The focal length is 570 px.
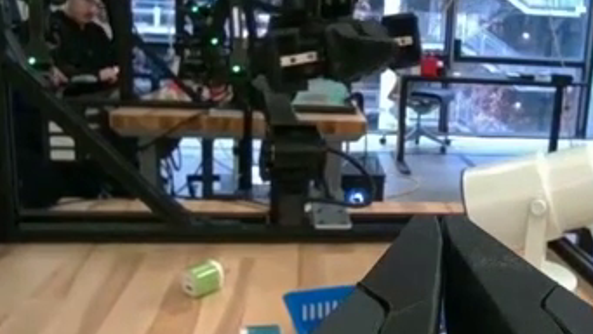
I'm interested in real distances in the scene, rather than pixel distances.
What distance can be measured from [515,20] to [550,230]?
401.7 centimetres

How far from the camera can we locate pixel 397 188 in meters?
3.296

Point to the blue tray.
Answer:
[322, 310]

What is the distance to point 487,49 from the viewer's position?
165.98 inches

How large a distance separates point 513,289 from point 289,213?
2.348 ft

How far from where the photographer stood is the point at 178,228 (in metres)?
0.786

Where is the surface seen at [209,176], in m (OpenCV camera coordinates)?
(-0.361, 0.038, 2.560)

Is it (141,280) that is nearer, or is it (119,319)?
(119,319)

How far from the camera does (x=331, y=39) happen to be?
576 millimetres

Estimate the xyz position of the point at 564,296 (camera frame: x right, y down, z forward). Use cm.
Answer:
(3.4, 1.6, 6.7)

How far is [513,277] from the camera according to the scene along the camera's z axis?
0.074 meters

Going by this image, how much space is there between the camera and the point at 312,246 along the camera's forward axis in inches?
30.34

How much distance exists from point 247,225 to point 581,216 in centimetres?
43.3

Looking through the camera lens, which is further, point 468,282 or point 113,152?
point 113,152

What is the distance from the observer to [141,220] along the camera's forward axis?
816 mm

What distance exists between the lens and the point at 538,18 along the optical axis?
13.584 ft

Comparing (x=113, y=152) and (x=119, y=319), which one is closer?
(x=119, y=319)

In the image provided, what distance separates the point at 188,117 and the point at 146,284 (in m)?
1.178
